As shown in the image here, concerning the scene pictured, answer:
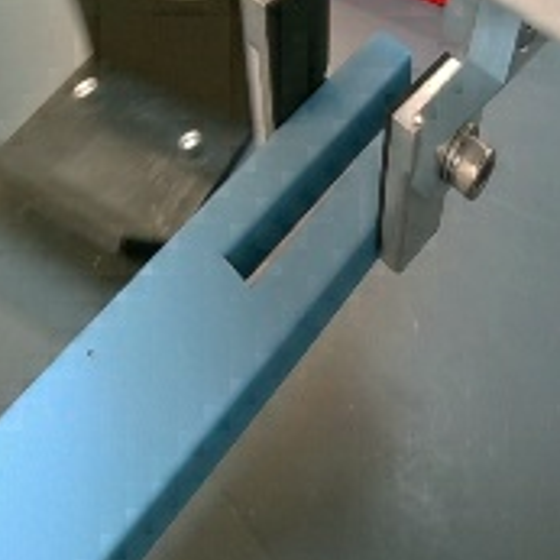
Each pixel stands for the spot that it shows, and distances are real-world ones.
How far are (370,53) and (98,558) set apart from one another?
0.431ft

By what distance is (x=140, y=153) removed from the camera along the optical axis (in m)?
0.284

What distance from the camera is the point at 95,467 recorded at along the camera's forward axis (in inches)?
4.44

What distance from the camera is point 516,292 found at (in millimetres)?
234

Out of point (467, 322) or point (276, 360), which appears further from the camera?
point (467, 322)

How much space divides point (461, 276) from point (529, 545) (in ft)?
0.316

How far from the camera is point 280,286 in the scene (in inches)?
5.10

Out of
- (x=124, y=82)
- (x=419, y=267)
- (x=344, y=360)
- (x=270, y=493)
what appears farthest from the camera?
(x=124, y=82)

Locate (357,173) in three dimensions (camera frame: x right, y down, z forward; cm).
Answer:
(2.2, -2.3, 14.1)

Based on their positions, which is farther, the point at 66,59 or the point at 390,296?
the point at 66,59

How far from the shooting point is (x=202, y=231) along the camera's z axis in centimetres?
13.5

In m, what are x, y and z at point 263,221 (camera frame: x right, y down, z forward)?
(-0.004, -0.012, 0.139)

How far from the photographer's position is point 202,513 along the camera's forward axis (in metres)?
0.199

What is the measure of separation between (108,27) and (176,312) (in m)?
0.223

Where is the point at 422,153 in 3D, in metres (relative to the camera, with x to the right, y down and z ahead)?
(0.032, -0.022, 0.112)

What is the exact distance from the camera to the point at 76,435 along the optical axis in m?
0.116

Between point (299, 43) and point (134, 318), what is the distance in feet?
0.238

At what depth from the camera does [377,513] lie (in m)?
0.193

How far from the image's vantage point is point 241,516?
19.7 centimetres

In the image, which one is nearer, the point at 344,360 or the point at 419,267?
the point at 344,360

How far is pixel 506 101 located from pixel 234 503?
23.6 centimetres

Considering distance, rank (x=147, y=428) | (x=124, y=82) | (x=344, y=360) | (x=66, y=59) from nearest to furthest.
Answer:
(x=147, y=428) < (x=344, y=360) < (x=124, y=82) < (x=66, y=59)

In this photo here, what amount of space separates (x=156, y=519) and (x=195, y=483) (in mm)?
10
